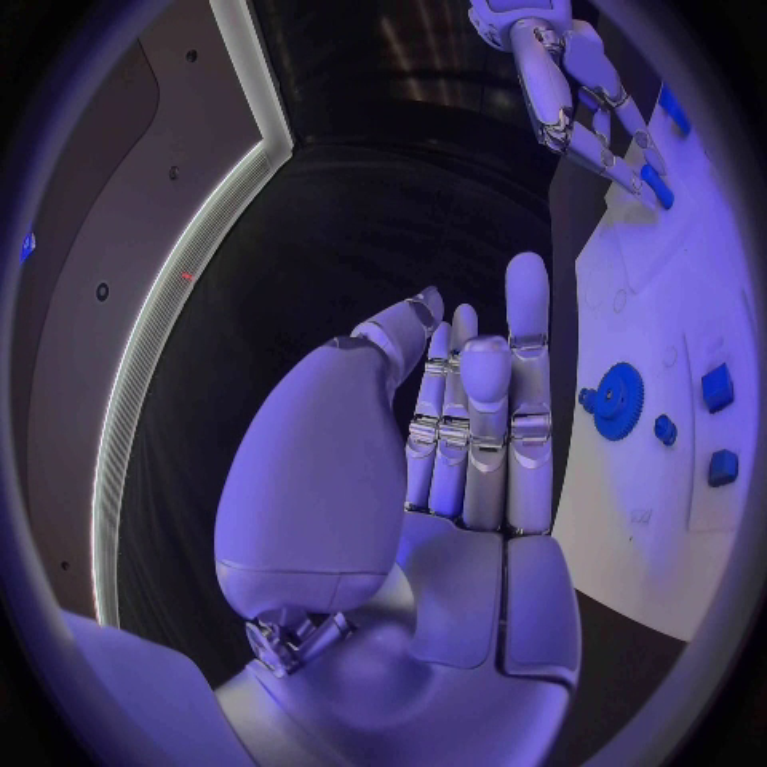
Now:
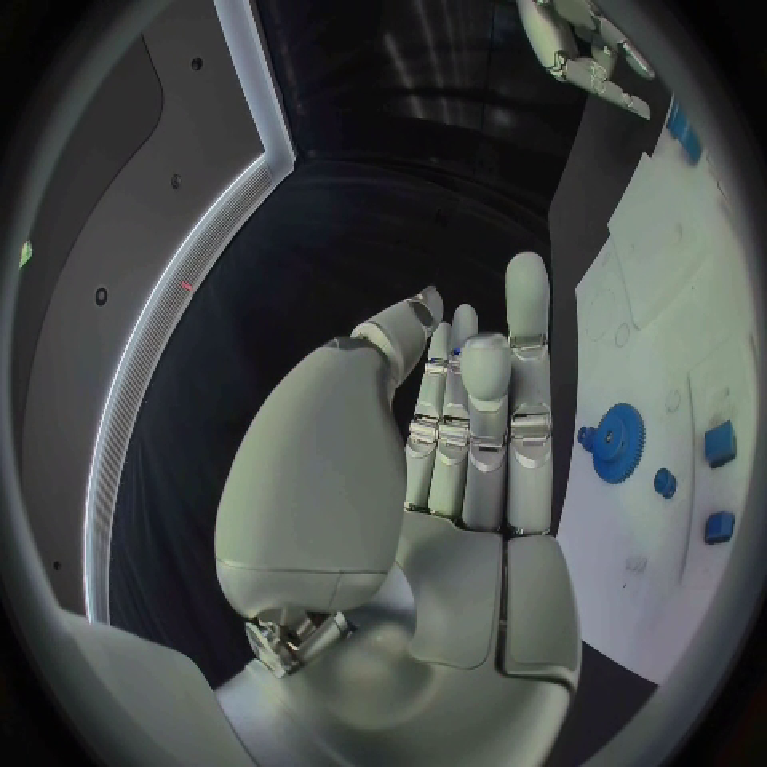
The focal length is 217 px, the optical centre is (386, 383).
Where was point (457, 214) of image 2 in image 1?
[457, 195]
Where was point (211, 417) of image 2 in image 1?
[216, 404]
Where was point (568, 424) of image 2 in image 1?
[569, 391]
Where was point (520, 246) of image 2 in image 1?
[520, 226]
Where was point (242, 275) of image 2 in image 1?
[242, 263]
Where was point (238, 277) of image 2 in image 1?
[239, 265]
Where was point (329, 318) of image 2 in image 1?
[331, 305]
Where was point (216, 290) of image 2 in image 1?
[217, 279]
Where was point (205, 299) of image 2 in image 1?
[206, 289]
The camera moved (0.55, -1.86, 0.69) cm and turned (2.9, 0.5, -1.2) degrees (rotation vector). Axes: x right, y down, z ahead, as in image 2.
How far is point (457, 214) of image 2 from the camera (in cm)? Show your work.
In image 1: (457, 195)
Lens distortion: too large to triangulate
Estimated depth: about 74.5 cm
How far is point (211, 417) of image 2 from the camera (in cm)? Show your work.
In image 1: (216, 404)
Lens distortion: too large to triangulate
Estimated depth: about 66.7 cm
